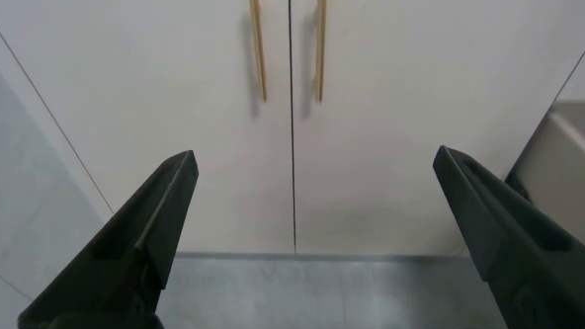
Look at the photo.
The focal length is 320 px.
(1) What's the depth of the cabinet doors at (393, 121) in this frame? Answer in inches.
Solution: Close to 20.0 in.
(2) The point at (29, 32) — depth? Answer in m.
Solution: About 0.424 m.
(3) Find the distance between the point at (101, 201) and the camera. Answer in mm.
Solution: It's 657 mm away.
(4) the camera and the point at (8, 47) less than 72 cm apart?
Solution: Yes
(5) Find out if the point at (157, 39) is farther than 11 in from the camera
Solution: Yes
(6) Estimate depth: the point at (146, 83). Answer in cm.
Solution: 47.0 cm, roughly.
